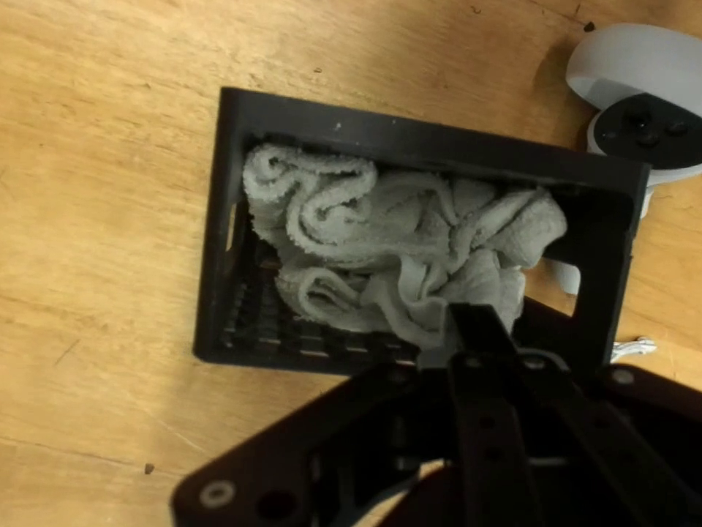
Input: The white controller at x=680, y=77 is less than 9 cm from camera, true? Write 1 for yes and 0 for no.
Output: 0
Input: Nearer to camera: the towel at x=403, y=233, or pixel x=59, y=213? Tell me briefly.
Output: Should be the towel at x=403, y=233.
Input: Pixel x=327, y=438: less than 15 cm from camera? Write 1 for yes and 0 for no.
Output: 1
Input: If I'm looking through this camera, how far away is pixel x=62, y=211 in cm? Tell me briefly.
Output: Looks like 27.0 cm.
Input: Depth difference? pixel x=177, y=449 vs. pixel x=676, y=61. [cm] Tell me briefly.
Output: by 8.2 cm
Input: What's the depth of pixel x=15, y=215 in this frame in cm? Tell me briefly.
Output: Estimated at 26.8 cm.
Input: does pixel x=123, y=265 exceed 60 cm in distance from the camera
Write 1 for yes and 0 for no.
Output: 0
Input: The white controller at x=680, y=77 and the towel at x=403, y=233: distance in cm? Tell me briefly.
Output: Looks like 13.1 cm.
